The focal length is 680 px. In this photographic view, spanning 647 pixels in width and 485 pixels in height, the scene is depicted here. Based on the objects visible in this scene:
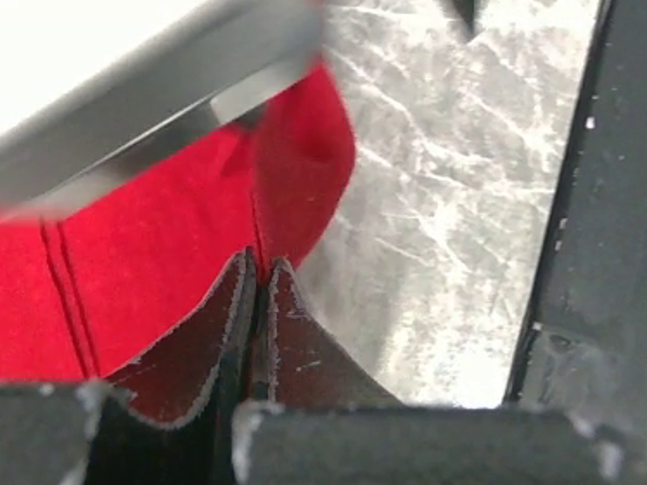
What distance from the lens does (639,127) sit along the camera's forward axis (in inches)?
13.23

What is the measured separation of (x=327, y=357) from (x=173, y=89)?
4.5 centimetres

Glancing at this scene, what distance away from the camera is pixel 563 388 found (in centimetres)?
33.1

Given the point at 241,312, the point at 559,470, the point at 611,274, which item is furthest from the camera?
the point at 611,274

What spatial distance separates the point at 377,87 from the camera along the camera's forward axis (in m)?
0.349

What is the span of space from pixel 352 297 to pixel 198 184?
9.8 centimetres

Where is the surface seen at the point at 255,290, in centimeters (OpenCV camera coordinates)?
(-1.2, 0.8, 12.2)

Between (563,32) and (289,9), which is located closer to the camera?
(289,9)

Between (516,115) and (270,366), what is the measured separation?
0.287 metres

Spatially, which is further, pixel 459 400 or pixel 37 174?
pixel 459 400

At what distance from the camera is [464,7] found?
18.9cm

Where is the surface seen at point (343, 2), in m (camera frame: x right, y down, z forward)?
(0.010, -0.128, 0.353)

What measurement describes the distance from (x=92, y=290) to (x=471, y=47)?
233mm

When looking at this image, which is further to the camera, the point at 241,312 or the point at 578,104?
the point at 578,104

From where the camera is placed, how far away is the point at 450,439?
0.033 metres

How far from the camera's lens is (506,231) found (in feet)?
1.115

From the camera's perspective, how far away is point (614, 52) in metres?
0.340

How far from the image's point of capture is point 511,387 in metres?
0.335

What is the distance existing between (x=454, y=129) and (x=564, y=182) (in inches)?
2.37

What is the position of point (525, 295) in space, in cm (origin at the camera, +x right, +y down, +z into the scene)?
(9.8, 2.5, 33.7)

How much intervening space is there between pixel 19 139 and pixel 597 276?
321 mm

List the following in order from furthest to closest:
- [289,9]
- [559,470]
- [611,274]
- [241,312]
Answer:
[611,274]
[241,312]
[289,9]
[559,470]

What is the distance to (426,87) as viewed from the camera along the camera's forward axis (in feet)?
1.138
